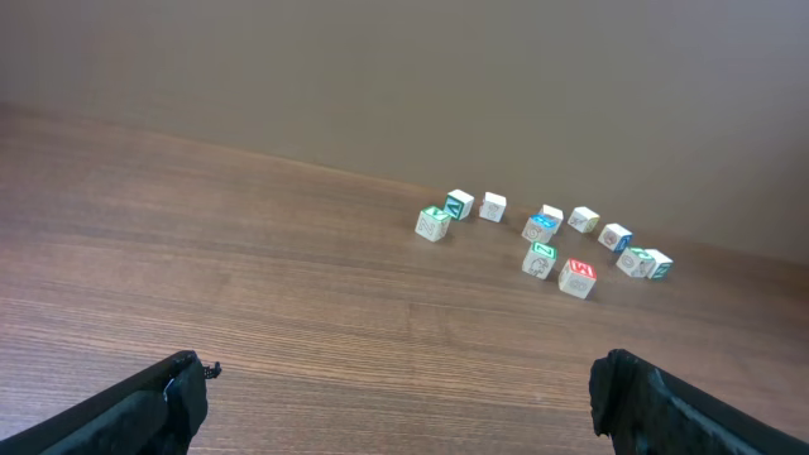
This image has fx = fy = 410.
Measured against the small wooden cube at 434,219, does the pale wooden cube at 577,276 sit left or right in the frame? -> right
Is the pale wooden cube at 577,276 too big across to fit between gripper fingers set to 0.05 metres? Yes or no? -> No.
